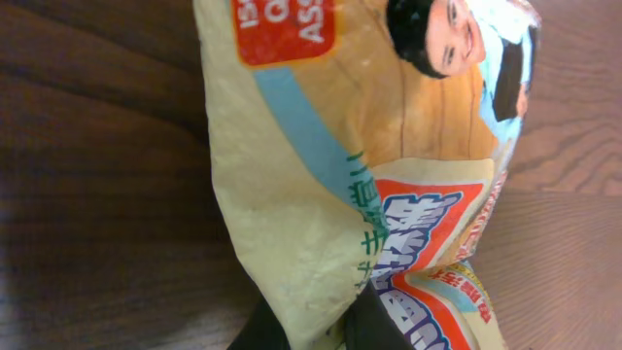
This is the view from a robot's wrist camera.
Q1. Find which of the spot at (182, 44) and the spot at (291, 297) lies farther from the camera.
A1. The spot at (182, 44) is deeper.

Q2. How much further from the lens than the spot at (322, 27) is the spot at (90, 115)?
A2. by 2.3 cm

Q3. farther from camera: the spot at (149, 15) or the spot at (283, 330)?
A3. The spot at (149, 15) is more distant.

Q4. Need depth of the spot at (518, 157) from the camera.
A4. Looks like 20.8 cm.

Q5. Could you tell me how far apart the spot at (518, 157) and the spot at (182, 44) really are?
A5. It comes to 21.4 cm.

Q6. In three-dimensional space, how far apart are the spot at (291, 297) and the spot at (90, 115)?
A6. The distance is about 6.6 cm.

Q7. How far does the spot at (283, 330) sit from the spot at (149, 15)?
A7. Somewhere around 8.5 cm.

